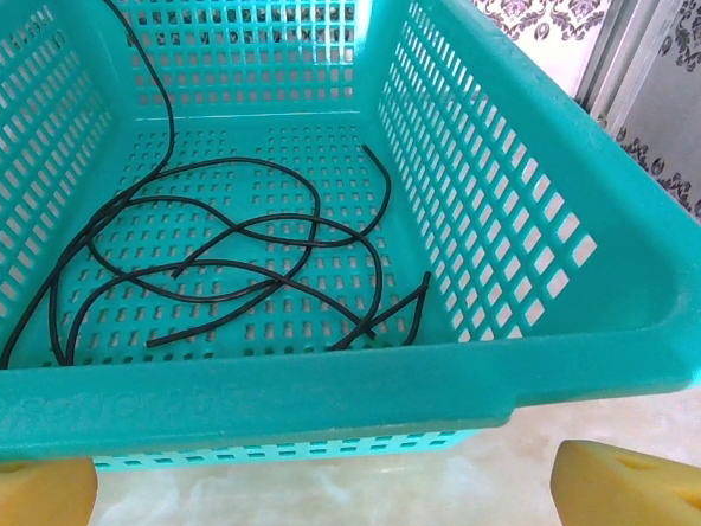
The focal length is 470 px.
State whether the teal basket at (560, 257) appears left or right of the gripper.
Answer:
Right.
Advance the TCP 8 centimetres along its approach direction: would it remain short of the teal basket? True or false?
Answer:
False.
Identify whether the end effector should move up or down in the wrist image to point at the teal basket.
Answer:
Up.
